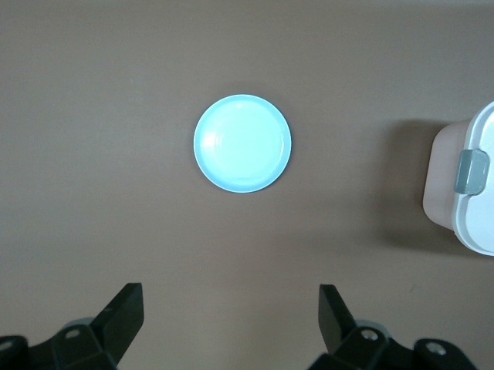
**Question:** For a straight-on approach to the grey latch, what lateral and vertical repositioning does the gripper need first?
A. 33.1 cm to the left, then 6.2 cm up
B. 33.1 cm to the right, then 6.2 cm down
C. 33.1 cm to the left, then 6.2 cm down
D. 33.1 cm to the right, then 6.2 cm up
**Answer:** D

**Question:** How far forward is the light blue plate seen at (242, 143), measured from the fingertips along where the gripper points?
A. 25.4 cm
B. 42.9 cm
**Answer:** B

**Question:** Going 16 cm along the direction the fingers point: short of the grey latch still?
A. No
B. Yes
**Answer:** B

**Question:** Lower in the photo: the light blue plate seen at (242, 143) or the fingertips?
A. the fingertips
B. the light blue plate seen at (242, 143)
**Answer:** A

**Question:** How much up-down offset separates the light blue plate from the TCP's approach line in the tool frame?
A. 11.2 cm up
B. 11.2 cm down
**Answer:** A

